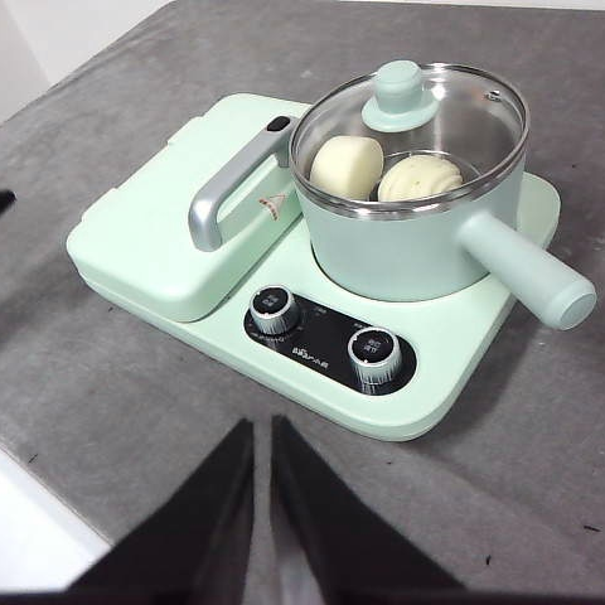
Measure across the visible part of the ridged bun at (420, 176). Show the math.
Physical size ≈ 5.3 cm
Endpoints: (381, 180), (460, 174)
Apparent size = √((460 − 381)² + (180 − 174)²) = 79 px
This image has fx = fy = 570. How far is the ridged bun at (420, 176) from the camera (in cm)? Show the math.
Distance from the camera = focal length × physical size / apparent size = 570 × 5.3 / 79 = 38.2 cm
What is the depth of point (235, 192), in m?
0.443
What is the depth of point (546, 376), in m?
0.398
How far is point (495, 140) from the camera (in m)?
0.381
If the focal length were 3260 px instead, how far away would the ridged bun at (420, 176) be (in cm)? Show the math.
Distance from the camera = focal length × physical size / apparent size = 3260 × 5.3 / 79 = 218.7 cm
